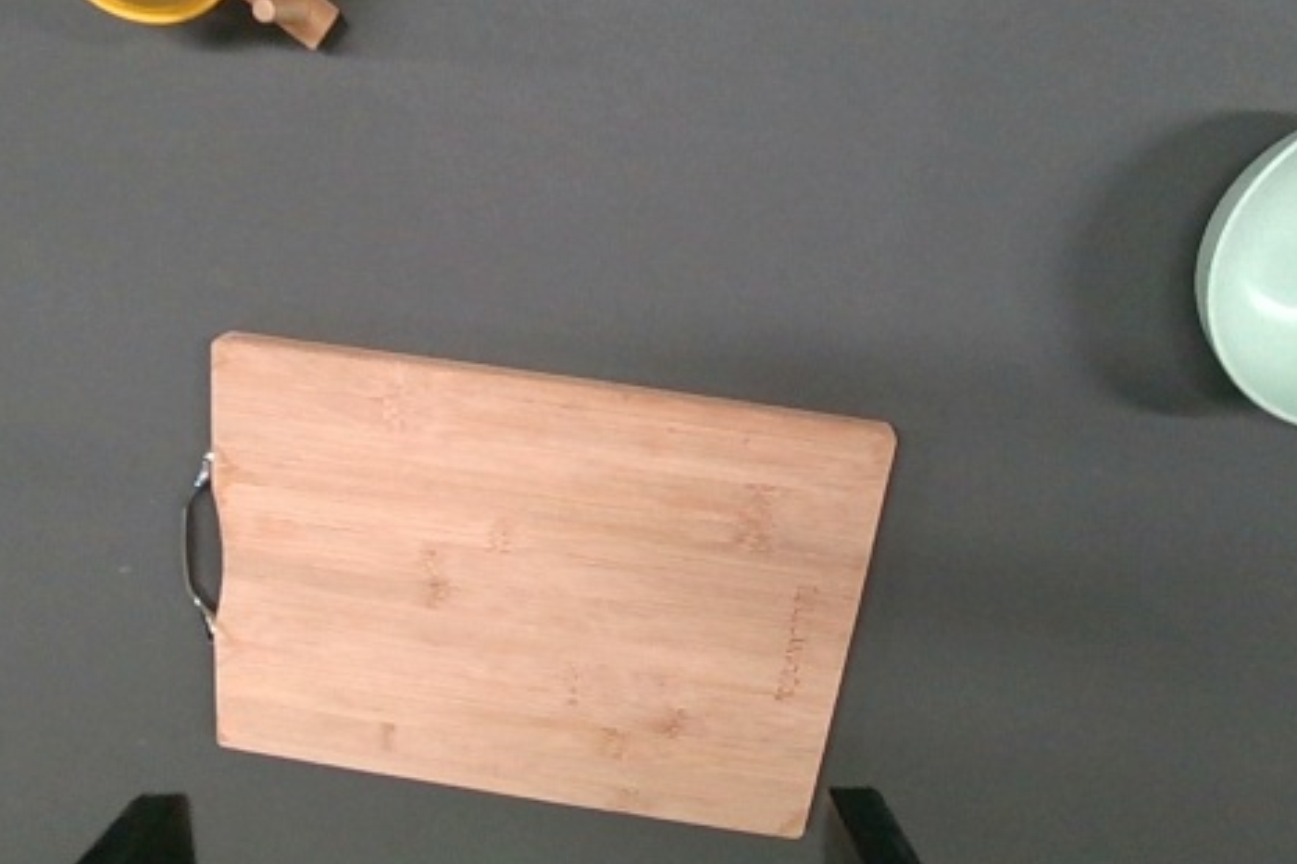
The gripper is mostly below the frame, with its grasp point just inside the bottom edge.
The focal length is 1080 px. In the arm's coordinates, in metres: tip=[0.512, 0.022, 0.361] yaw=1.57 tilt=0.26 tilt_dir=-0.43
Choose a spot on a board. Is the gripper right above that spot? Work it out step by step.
Board: pixel (506, 582)
Where the gripper would land: (643, 336)
Offset right in the image ≈ -0.068 m
Offset up in the image ≈ -0.125 m
Image right, in the arm's axes = (cos(yaw), sin(yaw)) = (cos(1.57), sin(1.57)) = (0.001, 1.000)
Image up, in the arm's axes = (-sin(yaw), cos(yaw)) = (-1.000, 0.001)
Move = offset right * image right + offset up * image up = -0.068 * (0.001, 1.000) + (-0.125) * (-1.000, 0.001) = (0.125, -0.068) m
Target = tip + move = (0.512, 0.022) + (0.125, -0.068) = (0.637, -0.046) m
Length of the move = sqrt(0.125^2 + (-0.068)^2) = 0.142 m
Lined up (within 0.02 m)? 0.142 >= 0.02, so no
